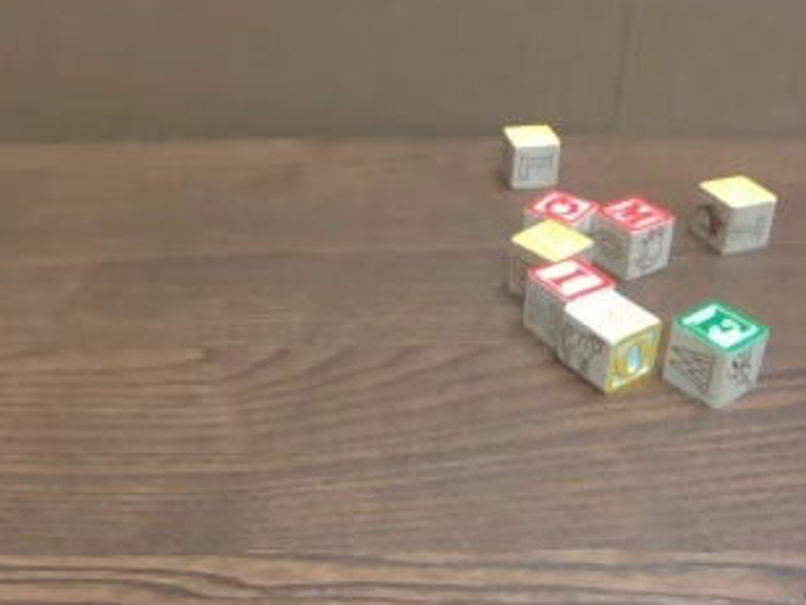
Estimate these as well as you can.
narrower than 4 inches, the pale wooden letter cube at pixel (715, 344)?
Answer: yes
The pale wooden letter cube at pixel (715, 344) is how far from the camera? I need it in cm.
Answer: roughly 34.9 centimetres
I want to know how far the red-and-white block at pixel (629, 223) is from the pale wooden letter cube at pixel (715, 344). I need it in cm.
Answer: roughly 10.1 centimetres
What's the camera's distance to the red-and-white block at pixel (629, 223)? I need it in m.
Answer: roughly 0.434 metres
